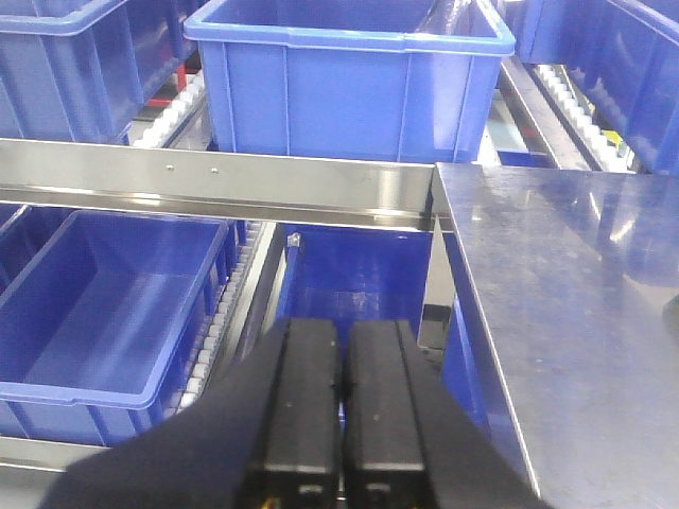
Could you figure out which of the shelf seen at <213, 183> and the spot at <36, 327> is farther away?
It's the spot at <36, 327>.
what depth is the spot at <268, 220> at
That's 679 mm.
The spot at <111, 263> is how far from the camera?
It's roughly 1203 mm from the lens.
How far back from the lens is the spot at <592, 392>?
About 299 mm from the camera.
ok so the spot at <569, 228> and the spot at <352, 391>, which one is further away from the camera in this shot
the spot at <569, 228>
